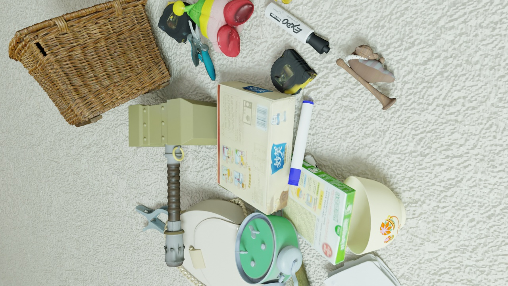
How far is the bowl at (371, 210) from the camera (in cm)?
56.3
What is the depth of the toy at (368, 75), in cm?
52.7
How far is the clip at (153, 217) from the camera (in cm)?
93.8
